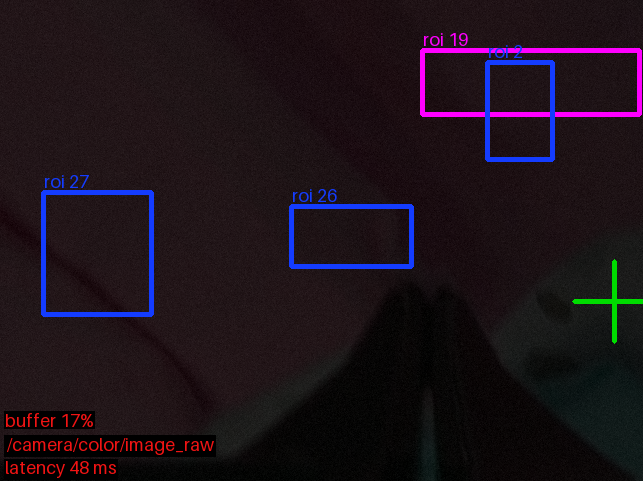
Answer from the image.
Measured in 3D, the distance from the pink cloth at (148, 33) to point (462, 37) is 2.5 inches.
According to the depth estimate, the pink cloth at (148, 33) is 7.1 inches from the camera.
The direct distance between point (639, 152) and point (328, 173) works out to 2.5 inches.
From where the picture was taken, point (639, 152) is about 6.8 inches away.
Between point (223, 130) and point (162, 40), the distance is 0.9 inches.
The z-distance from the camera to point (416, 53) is 6.8 inches.
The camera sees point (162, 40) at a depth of 7.1 inches.
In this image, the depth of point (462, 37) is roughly 6.6 inches.
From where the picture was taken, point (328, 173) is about 7.1 inches away.
